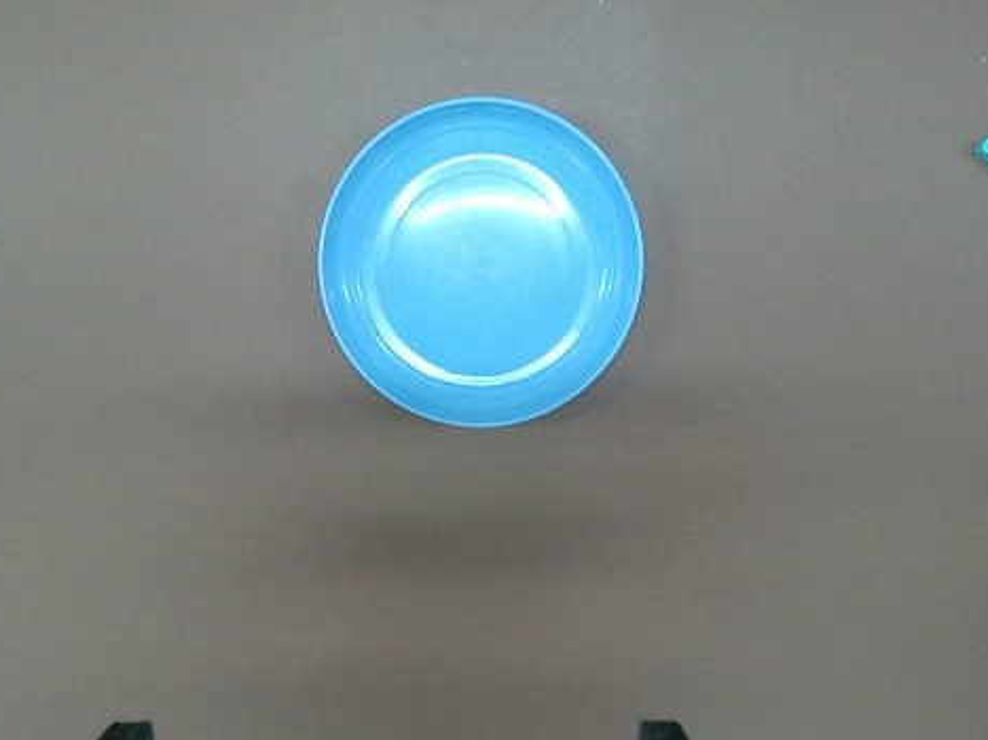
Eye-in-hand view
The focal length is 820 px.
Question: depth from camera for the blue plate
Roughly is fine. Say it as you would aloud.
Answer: fifty-two centimetres

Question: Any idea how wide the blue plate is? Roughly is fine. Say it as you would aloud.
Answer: twenty centimetres

